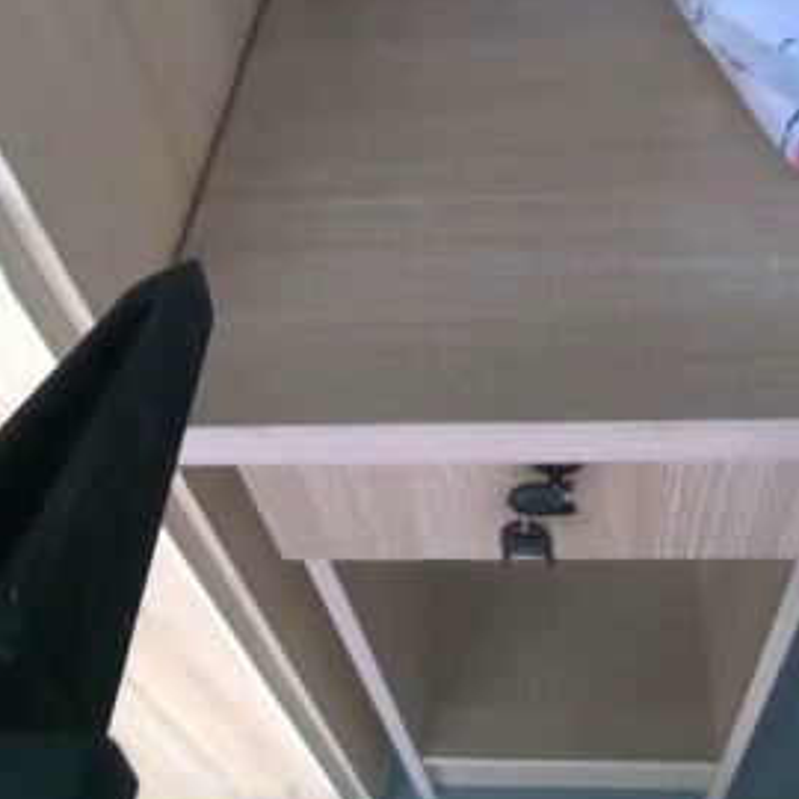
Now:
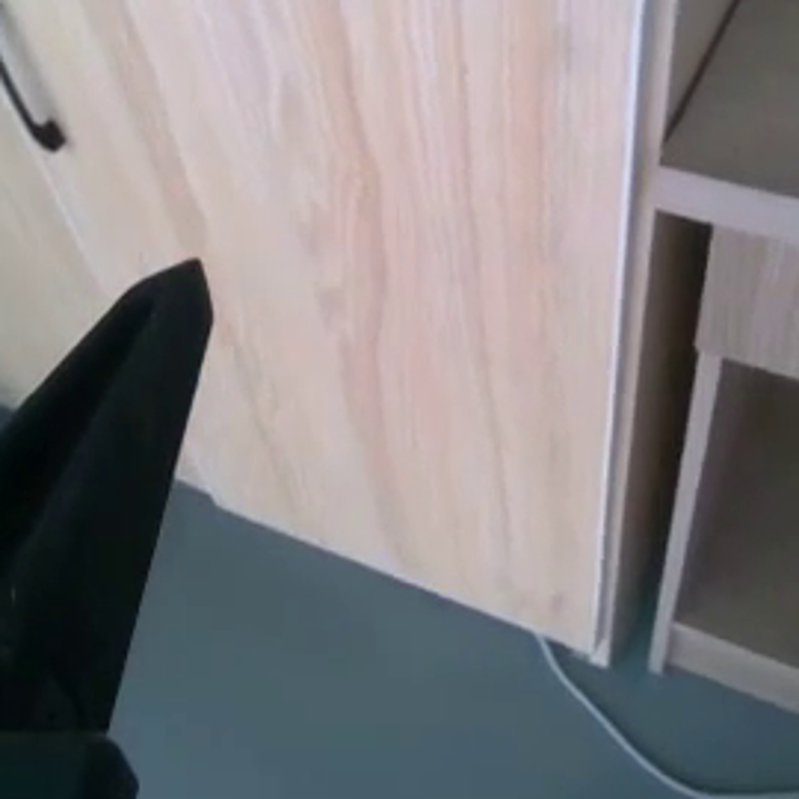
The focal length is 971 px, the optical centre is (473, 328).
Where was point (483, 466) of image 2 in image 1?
[138, 707]
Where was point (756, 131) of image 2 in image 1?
[237, 342]
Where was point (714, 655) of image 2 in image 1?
[475, 769]
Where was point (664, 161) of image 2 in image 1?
hidden
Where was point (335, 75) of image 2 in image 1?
out of view
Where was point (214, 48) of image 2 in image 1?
out of view
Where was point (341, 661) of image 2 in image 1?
out of view
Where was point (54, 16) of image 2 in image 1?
out of view
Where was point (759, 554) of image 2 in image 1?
[488, 650]
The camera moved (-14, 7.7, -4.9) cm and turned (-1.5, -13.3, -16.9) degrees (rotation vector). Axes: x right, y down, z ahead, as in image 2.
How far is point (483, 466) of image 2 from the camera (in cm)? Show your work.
In image 1: (138, 707)
Lens distortion: small
Corrected for the turn = (138, 707) rotated by (1.5, 13.3, 16.9) degrees = (290, 582)
Shift in x = 290 − 483 = -193 px
Pixels from centre = 290 − 473 = -183 px
Depth = (focal length × move right − pixels from centre × move ahead) / shift = (971 × (-14) − (-183) × (-4.9)) / (-193) = (-13594 − 896.7) / (-193) = -14490.7 / (-193) = 75.1 cm
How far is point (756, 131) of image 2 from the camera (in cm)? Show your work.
In image 1: (237, 342)
Lens distortion: small
Corrected for the turn = (237, 342) rotated by (1.5, 13.3, 16.9) degrees = (473, 282)
Shift in x = 473 − 756 = -283 px
Pixels from centre = 473 − 473 = 0 px
Depth = (focal length × move right − pixels from centre × move ahead) / shift = (971 × (-14) − 0 × (-4.9)) / (-283) = (-13594 − 0) / (-283) = -13594 / (-283) = 48.0 cm
